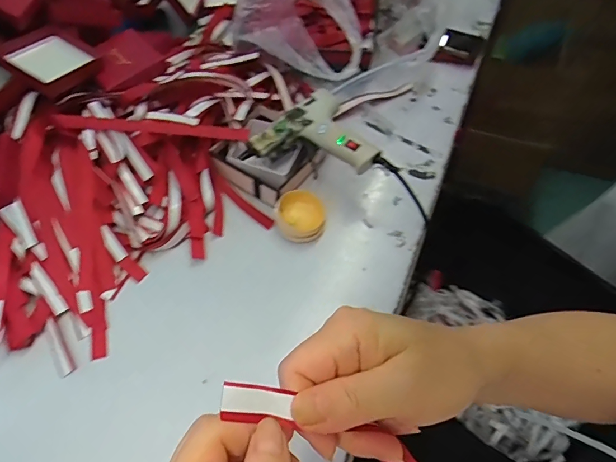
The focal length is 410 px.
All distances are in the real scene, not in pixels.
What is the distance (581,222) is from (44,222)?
912 millimetres

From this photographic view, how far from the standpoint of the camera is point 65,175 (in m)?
0.430

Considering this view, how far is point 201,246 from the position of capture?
434 millimetres

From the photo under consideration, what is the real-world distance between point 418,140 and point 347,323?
405mm

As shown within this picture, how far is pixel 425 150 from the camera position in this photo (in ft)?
1.774

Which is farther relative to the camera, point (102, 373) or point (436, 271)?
point (436, 271)

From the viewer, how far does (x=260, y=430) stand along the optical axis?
0.171 m

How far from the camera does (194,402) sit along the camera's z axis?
373 mm

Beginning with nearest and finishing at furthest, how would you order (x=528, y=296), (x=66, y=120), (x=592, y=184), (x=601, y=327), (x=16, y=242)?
(x=601, y=327) < (x=16, y=242) < (x=66, y=120) < (x=528, y=296) < (x=592, y=184)

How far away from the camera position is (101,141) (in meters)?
0.458

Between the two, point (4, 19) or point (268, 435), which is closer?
point (268, 435)

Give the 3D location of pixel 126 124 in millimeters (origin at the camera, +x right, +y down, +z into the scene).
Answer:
(-213, -125, 466)

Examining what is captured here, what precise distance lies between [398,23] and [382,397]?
0.587 m

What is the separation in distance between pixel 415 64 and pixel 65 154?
17.63 inches

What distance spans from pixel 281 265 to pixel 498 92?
0.797 metres

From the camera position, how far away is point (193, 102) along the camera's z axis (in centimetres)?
52.8

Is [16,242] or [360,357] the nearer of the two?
[360,357]

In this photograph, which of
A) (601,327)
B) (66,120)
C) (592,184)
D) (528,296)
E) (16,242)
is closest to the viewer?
(601,327)

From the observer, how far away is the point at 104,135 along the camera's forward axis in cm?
46.1

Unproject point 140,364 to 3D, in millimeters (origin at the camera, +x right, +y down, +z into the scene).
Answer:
(-157, 125, 374)

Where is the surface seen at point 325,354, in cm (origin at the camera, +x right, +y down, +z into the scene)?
(0.8, 5.5, 18.8)

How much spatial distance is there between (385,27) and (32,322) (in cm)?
61.5

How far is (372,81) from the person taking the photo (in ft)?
2.016
